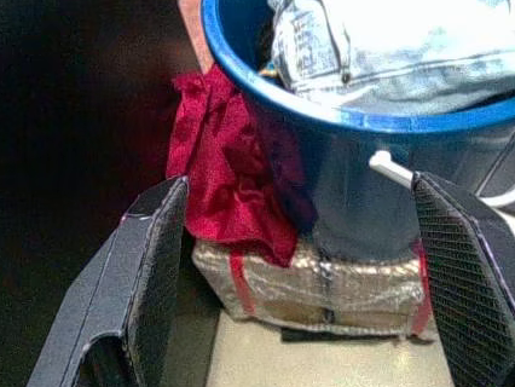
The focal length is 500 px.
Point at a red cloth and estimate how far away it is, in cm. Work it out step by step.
Location: (232, 209)
Endpoints: (181, 77), (249, 249)
Size in the image = √((249 − 181)² + (249 − 77)²) = 185 px
Real size ≈ 21.4 cm
Depth = focal length × real size ÷ size in the image = 500 × 21.4 ÷ 185 = 57.8 cm
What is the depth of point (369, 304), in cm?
57.5
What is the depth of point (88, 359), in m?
0.067
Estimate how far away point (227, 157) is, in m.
0.557
